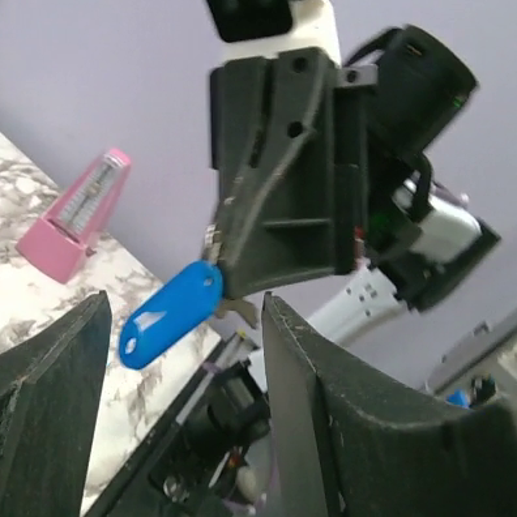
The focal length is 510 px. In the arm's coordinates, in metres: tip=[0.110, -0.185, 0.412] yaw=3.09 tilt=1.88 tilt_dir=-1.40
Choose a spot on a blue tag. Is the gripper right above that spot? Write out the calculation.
Blue tag: pixel (187, 299)
Going straight down, the gripper lands at: (143, 358)
Offset right in the image ≈ 0.003 m
Offset up in the image ≈ 0.012 m
Image right, in the arm's axes = (cos(yaw), sin(yaw)) = (cos(3.09), sin(3.09)) = (-0.999, 0.052)
Image up, in the arm's axes = (-sin(yaw), cos(yaw)) = (-0.052, -0.999)
Move = offset right × image right + offset up × image up = 0.003 × (-0.999, 0.052) + 0.012 × (-0.052, -0.999) = (-0.004, -0.012) m
Target = tip + move = (0.110, -0.185) + (-0.004, -0.012) = (0.106, -0.197) m
Length of the move = √((-0.004)² + (-0.012)²) = 0.013 m
Lined up (within 0.02 m)? 0.013 < 0.02, so yes
